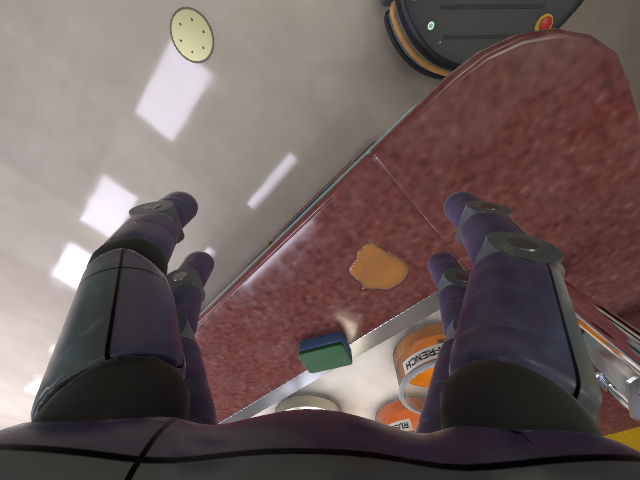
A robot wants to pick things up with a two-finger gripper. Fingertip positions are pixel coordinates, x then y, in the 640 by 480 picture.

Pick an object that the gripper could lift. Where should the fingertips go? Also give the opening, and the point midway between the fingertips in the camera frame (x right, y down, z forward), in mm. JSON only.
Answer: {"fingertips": [[325, 332], [353, 352]], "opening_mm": 85, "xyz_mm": [40, 208, 454]}

